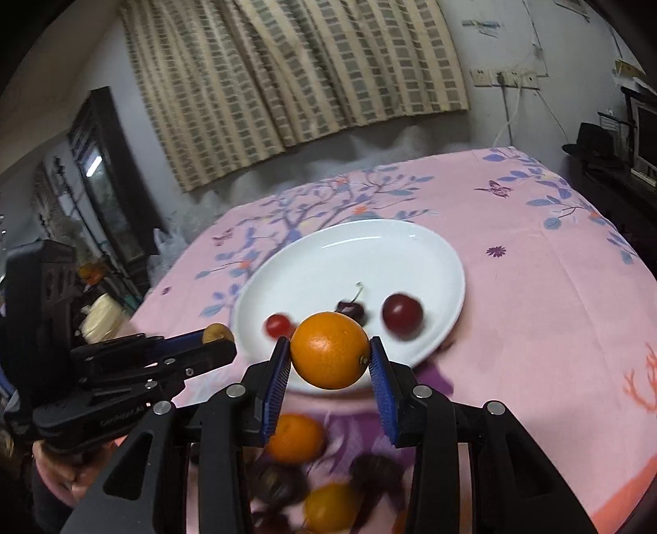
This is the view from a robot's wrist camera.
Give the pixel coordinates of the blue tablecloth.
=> I don't see a blue tablecloth.
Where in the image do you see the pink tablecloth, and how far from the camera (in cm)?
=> (534,288), 19.8 cm
